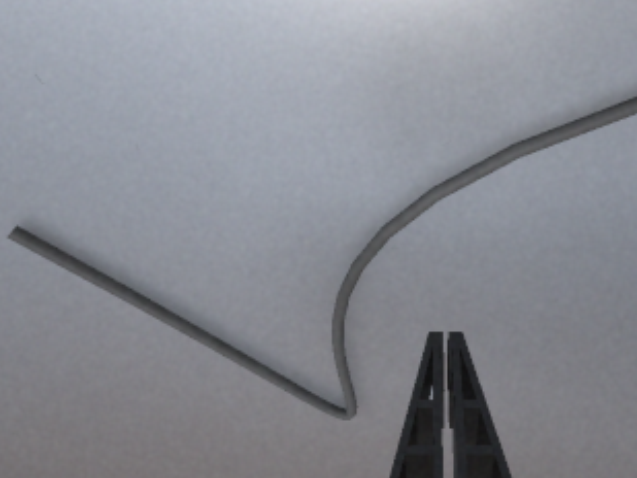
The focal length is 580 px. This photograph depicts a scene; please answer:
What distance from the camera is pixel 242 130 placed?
141mm

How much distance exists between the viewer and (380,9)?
0.113m

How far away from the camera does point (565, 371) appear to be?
192 mm

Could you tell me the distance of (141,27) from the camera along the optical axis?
0.126 m

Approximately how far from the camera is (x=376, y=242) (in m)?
0.156

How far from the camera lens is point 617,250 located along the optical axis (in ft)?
0.493

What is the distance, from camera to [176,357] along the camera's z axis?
8.26 inches
